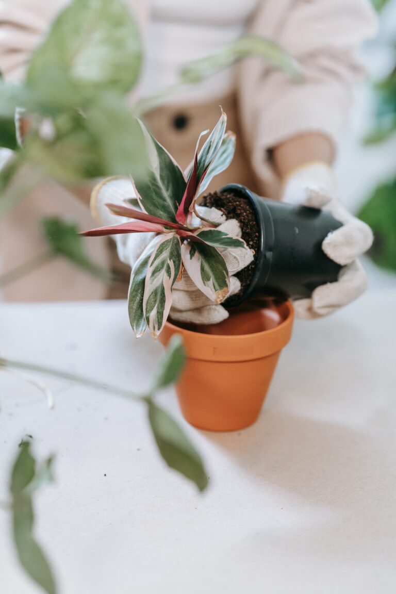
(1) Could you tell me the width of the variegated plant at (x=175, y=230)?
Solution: Around 5.4 inches.
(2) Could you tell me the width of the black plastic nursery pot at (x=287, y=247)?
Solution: Around 4.8 inches.
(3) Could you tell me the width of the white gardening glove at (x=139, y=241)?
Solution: Around 3.6 inches.
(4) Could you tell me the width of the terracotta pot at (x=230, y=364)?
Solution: Around 5.7 inches.
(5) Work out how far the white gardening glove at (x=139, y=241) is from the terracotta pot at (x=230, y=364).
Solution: Around 5.6 inches.
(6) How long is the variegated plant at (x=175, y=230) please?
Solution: Around 7.8 inches.
